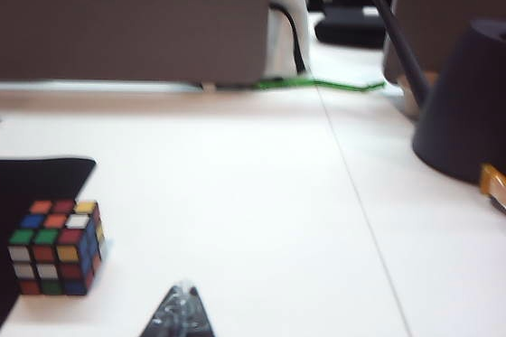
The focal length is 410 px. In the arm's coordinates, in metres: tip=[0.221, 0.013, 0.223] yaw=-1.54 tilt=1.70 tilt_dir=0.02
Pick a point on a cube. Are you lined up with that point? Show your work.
Cube: at (57, 248)
Where the gripper would land if lowered vertically: below the image
Error right in the image: about -0.126 m
Error up in the image: about 0.183 m
Image right, in the arm's axes = (cos(yaw), sin(yaw)) = (cos(-1.54), sin(-1.54)) = (0.031, -1.000)
Image up, in the arm's axes = (-sin(yaw), cos(yaw)) = (1.000, 0.031)
Move = error right * image right + error up * image up = -0.126 * (0.031, -1.000) + 0.183 * (1.000, 0.031) = (0.179, 0.132) m
New position = tip + move = (0.221, 0.013) + (0.179, 0.132) = (0.400, 0.145) m
Distance to move = sqrt(0.179^2 + 0.132^2) = 0.222 m
Lined up (within 0.02 m)? 0.222 >= 0.02, so no
